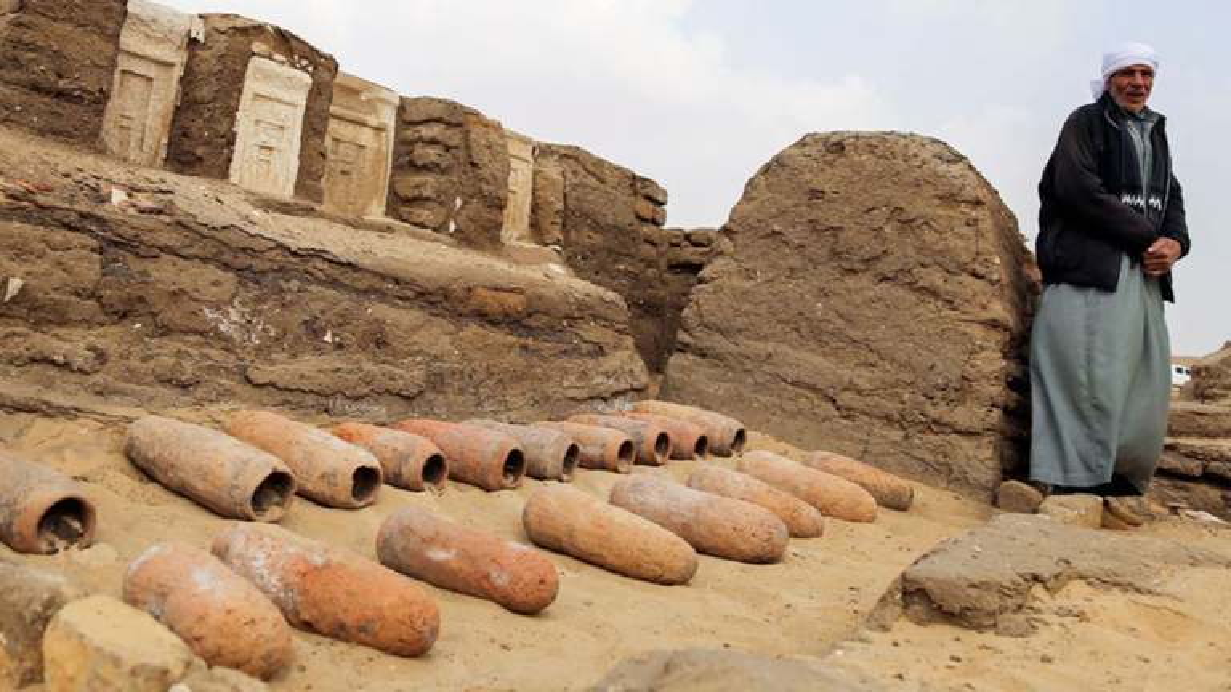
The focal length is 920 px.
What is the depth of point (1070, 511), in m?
4.648
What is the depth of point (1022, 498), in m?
5.227
